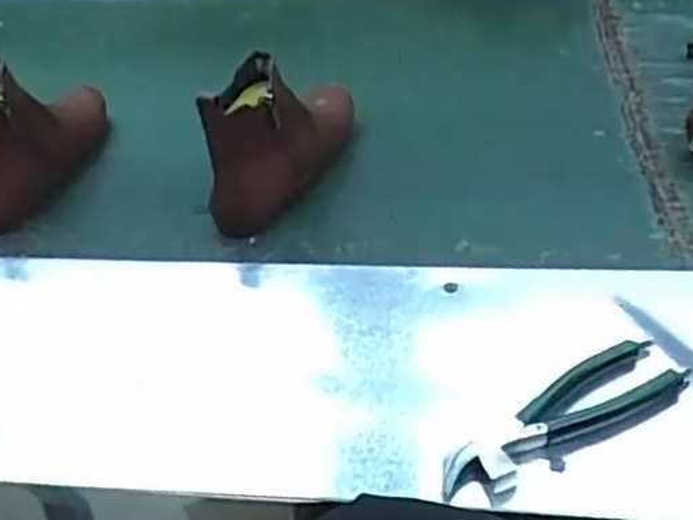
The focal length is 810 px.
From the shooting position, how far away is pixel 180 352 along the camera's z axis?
70.8 cm

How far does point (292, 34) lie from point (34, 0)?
0.46 metres

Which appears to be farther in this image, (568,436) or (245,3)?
(245,3)

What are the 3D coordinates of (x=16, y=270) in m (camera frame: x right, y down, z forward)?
(-0.291, 0.010, 0.711)

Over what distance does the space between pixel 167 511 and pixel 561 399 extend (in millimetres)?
273

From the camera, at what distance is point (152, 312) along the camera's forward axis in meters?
0.71

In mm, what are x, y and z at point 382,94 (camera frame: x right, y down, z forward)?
(49, -225, 1098)

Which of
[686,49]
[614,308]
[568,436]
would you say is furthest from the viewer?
[686,49]

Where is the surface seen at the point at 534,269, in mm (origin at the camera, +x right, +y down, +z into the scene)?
(151, 8, 653)

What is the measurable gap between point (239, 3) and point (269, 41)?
106 millimetres

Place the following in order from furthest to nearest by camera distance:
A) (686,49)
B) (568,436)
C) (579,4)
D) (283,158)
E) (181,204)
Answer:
1. (579,4)
2. (686,49)
3. (181,204)
4. (283,158)
5. (568,436)

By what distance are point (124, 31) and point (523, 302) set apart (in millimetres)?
829

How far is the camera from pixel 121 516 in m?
0.54

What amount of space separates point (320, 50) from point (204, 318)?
1.819 feet

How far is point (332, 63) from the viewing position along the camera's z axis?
44.66 inches

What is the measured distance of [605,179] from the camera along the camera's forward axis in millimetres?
819

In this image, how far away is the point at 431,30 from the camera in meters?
1.08

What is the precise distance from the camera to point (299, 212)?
777 mm

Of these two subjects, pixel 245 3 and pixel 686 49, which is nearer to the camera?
pixel 686 49

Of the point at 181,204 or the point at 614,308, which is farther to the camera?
the point at 181,204

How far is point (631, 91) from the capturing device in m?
0.94

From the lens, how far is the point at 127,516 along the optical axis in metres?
0.54

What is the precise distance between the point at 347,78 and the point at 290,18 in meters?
0.12
